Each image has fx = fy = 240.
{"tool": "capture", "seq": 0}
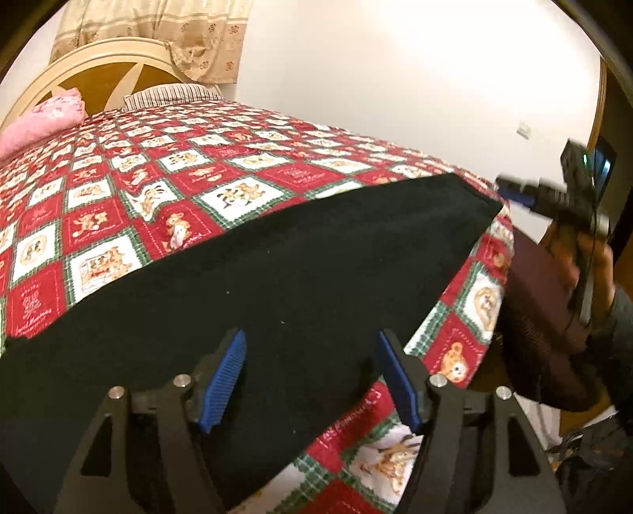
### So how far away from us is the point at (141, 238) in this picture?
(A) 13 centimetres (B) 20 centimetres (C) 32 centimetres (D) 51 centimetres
B

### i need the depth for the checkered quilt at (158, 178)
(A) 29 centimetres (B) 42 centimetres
A

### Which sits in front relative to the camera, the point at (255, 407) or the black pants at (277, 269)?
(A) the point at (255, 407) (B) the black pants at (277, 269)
A

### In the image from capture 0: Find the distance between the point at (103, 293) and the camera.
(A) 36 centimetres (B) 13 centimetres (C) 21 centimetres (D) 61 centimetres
B

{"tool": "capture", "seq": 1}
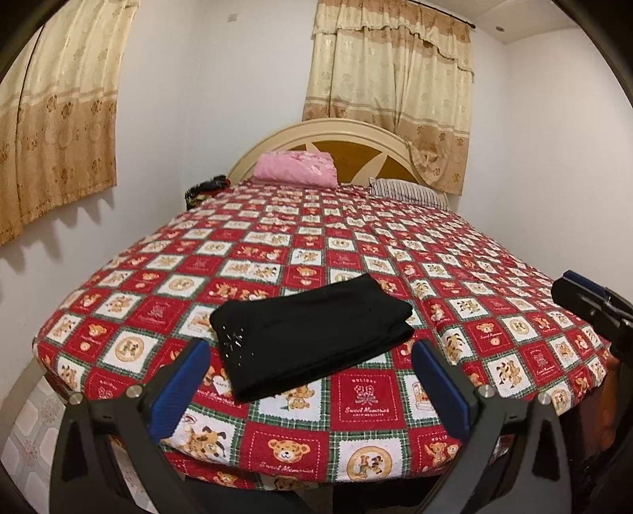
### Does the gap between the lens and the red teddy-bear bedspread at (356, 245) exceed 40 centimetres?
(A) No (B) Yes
B

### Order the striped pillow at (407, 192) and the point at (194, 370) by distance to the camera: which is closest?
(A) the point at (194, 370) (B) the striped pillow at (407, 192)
A

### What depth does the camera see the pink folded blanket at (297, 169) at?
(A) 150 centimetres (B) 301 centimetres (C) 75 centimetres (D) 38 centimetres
A

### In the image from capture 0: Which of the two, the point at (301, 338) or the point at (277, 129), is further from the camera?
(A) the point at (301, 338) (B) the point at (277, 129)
B

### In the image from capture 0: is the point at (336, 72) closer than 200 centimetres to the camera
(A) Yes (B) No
A

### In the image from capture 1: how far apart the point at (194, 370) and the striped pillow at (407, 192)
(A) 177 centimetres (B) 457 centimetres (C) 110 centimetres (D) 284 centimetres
A

